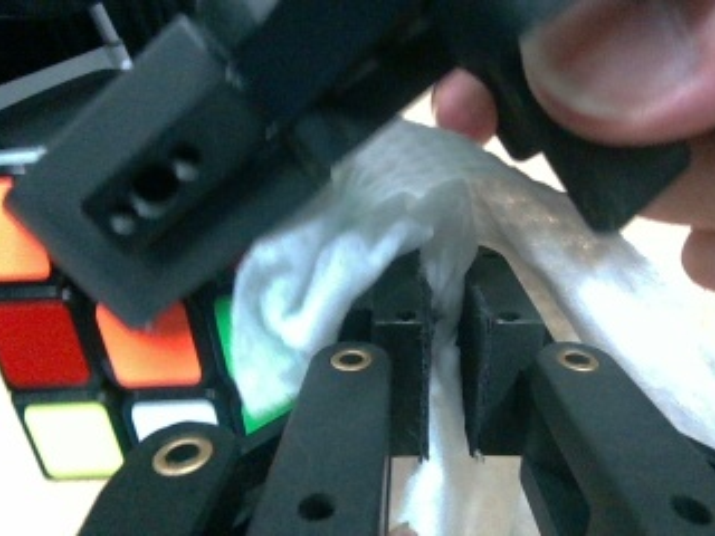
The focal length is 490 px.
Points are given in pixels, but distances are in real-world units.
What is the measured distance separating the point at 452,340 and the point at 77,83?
132.8 cm

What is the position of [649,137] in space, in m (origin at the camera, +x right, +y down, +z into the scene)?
(0.028, -0.013, 0.045)

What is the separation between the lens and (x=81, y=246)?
0.051m

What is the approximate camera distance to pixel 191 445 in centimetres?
6.9

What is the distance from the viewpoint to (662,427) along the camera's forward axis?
0.064 metres

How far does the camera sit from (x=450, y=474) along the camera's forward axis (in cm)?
10.4

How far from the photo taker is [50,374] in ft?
0.224

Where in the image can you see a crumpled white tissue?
(342, 244)

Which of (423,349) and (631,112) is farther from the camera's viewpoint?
(423,349)

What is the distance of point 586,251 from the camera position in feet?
0.329

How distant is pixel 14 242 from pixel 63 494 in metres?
0.176

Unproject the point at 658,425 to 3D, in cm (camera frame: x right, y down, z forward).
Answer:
(4.2, 2.2, 6.4)

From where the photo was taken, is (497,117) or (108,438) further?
(497,117)

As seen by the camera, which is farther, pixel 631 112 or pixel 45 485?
pixel 45 485

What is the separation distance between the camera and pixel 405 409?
0.091 metres

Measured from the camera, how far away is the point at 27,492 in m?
0.196

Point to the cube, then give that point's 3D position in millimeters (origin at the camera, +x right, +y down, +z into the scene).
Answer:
(52, 336), at (-40, 9, 65)

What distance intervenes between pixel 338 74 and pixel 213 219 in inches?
0.76
